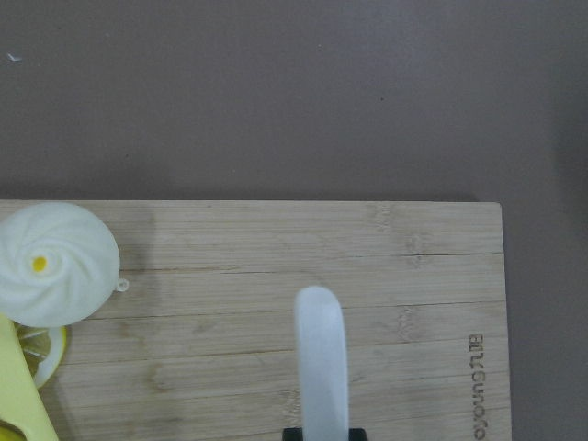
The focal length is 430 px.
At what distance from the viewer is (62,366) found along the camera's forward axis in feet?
0.717

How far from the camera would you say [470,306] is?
0.271m

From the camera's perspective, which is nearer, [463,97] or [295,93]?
[295,93]

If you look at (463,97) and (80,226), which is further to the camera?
(463,97)

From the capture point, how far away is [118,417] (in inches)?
8.78

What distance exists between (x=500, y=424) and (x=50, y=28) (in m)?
0.361

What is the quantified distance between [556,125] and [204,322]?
11.17 inches

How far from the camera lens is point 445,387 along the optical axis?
263 millimetres

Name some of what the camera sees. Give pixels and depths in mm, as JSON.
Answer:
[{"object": "spoon", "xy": [322, 358], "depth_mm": 144}]

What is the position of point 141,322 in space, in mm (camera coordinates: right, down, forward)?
(-81, 53, 228)

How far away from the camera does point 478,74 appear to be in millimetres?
302

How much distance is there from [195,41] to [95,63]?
0.196 feet

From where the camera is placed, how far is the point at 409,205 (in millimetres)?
267

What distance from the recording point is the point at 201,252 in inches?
9.38

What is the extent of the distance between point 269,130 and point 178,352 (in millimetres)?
141

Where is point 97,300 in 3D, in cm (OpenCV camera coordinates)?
(-9.4, 3.7, 20.3)

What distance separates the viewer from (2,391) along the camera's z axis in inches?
8.02

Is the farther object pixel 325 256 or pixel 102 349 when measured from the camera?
pixel 325 256
